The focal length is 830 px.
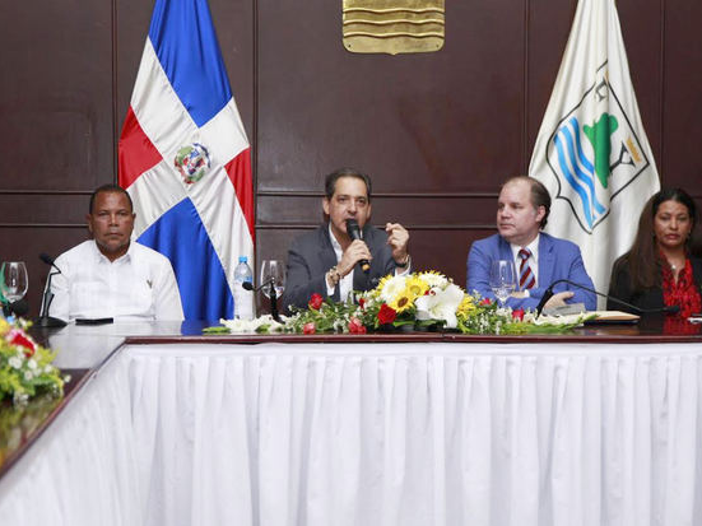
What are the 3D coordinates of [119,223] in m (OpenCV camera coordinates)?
(-0.99, -0.17, 3.56)

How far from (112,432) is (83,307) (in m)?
1.59

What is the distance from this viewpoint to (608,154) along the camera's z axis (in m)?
4.51

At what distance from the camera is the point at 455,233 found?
4.84 m

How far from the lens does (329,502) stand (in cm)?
234

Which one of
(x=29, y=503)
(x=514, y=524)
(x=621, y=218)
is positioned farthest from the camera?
(x=621, y=218)

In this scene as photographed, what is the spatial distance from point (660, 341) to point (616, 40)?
2.70 meters

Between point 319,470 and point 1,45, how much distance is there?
3.43 m

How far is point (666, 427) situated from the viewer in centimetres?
240

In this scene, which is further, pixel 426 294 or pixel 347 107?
pixel 347 107

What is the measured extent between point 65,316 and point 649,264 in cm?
246

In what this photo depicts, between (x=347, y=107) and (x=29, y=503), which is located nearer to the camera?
(x=29, y=503)

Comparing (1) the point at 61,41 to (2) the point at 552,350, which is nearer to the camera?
(2) the point at 552,350

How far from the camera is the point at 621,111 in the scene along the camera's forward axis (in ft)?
14.9

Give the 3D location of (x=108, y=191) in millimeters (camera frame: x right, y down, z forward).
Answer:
(-1028, -303, 3545)

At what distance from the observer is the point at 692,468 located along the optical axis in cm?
238

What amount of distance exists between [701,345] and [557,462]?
557mm

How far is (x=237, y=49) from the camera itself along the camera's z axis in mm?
4716

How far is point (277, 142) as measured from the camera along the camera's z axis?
188 inches

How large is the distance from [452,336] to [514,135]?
2.68 m

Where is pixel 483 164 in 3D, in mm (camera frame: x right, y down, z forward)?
(770, -570, 4818)

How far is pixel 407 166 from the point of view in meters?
4.80

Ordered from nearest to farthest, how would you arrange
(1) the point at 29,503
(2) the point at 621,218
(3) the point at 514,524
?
1. (1) the point at 29,503
2. (3) the point at 514,524
3. (2) the point at 621,218
